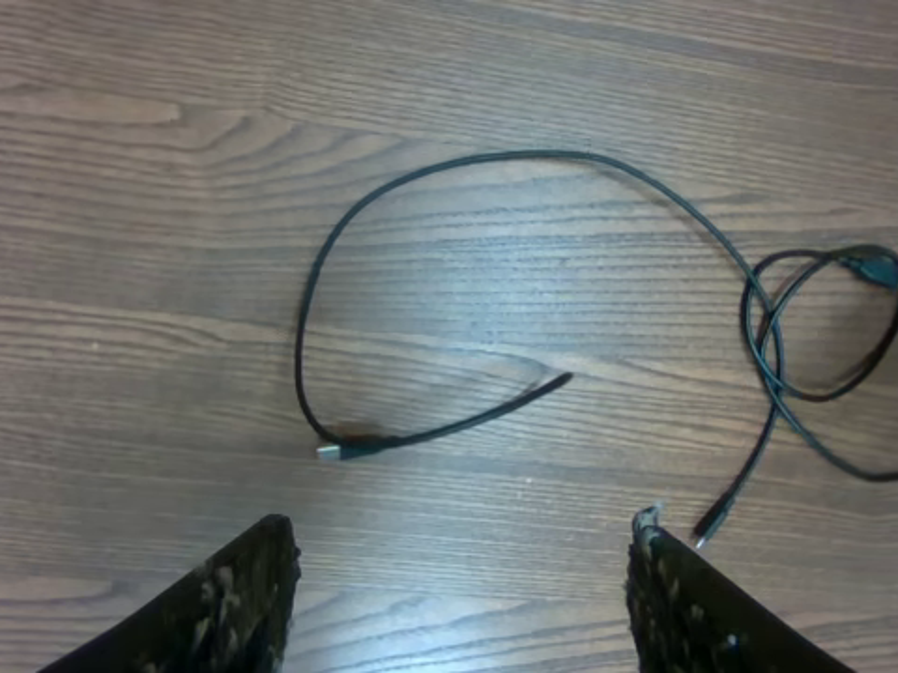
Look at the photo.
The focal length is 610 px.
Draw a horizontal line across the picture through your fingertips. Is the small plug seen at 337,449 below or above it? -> above
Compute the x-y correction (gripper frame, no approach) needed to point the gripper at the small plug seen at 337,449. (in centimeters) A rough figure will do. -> 8 centimetres left / 15 centimetres down
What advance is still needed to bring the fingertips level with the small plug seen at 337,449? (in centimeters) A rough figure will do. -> roughly 23 centimetres
